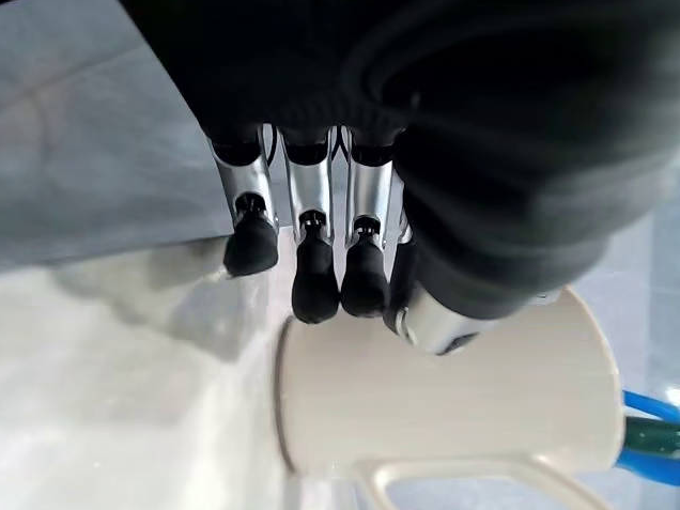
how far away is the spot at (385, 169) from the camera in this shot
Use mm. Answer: 125 mm.
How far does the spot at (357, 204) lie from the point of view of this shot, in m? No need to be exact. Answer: 0.14 m.
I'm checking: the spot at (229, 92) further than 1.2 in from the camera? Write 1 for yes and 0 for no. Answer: 1
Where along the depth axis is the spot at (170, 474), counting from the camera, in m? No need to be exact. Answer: 0.09 m.
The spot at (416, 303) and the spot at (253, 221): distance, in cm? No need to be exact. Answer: 6 cm.
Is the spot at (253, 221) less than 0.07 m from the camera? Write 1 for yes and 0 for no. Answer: 0
